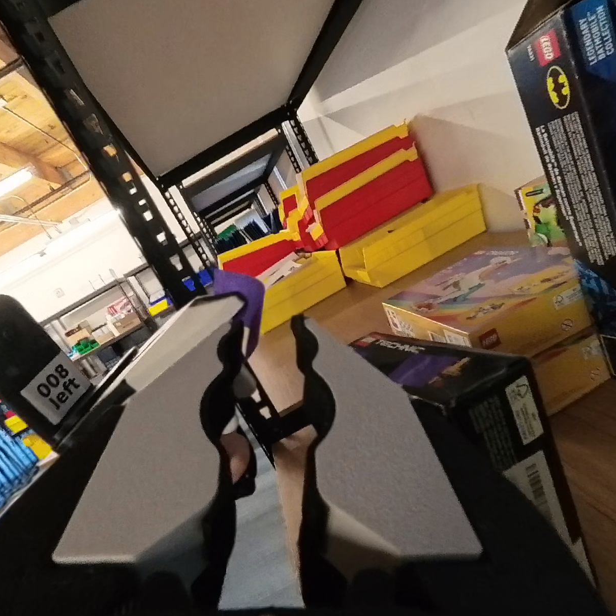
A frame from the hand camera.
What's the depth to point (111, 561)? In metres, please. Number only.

0.056

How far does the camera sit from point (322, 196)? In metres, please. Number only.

1.051

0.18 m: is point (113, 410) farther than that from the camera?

No.

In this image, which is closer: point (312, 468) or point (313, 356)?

point (312, 468)

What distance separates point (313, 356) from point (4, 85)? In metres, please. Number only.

4.666

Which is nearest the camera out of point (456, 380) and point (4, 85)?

point (456, 380)

